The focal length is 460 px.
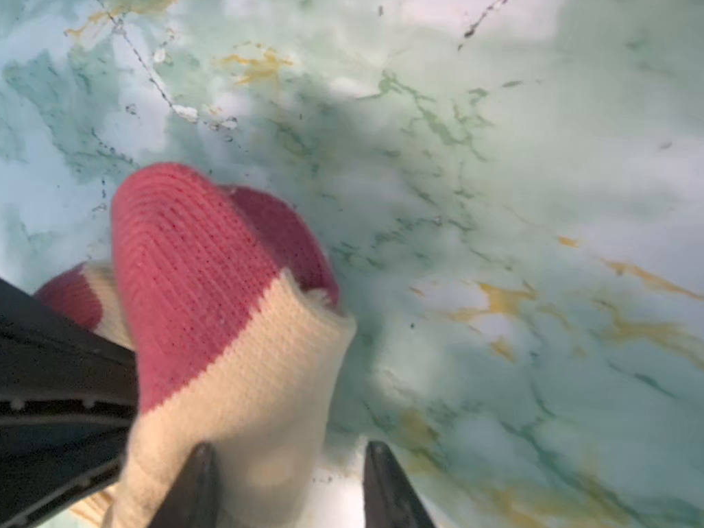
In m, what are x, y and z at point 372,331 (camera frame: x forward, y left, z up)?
(0.126, -0.005, -0.016)

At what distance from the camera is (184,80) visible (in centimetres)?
13.7

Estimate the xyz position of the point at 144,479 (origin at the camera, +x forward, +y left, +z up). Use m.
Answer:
(0.093, 0.042, -0.040)

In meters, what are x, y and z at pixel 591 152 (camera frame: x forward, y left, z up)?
(0.107, -0.051, 0.023)

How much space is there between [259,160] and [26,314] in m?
0.071

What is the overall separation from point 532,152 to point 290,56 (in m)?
0.067

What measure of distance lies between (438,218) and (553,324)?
33 millimetres

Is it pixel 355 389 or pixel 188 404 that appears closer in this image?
pixel 188 404

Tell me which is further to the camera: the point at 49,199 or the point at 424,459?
the point at 49,199

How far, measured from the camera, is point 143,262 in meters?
0.085

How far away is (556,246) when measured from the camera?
4.38 inches

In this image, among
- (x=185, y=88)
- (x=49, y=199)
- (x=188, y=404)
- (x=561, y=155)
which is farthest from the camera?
(x=49, y=199)

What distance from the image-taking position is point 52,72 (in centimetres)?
15.5

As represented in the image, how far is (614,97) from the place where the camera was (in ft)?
0.344

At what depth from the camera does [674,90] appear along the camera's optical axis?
4.00 inches

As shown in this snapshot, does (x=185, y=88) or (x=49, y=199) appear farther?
(x=49, y=199)

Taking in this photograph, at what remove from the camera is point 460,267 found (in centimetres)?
11.8

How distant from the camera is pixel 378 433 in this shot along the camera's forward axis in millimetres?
128

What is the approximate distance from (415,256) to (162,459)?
72 millimetres

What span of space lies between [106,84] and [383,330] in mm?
123

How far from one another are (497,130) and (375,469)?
0.074 m

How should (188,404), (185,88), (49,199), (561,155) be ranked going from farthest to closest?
(49,199), (185,88), (561,155), (188,404)

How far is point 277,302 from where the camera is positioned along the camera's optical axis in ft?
0.274
